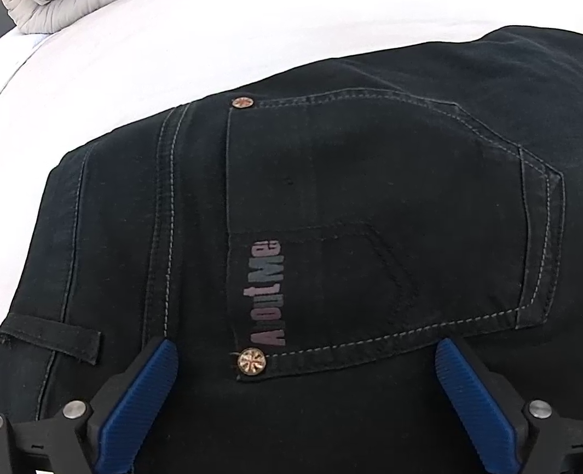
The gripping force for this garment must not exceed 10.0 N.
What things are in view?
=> Black garment, white surface, blue gripper fingers
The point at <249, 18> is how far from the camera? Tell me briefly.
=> It's 312 mm away.
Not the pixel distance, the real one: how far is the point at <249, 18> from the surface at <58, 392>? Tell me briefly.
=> Close to 370 mm.
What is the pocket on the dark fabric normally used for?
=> It is used for holding small personal items.
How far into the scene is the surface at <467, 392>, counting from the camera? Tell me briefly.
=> About 77 mm.
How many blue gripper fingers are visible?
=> Two blue fingers
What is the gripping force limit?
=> The gripping force limit is 10.0 N.
